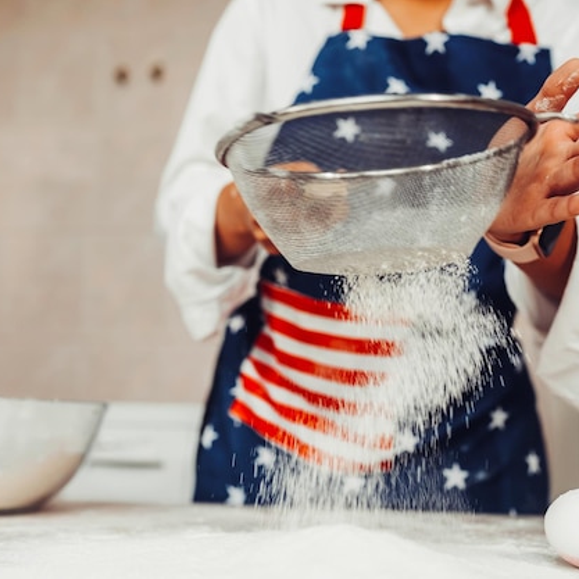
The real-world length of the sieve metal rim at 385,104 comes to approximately 226 millimetres.
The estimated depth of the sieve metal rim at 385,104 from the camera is 865 millimetres.
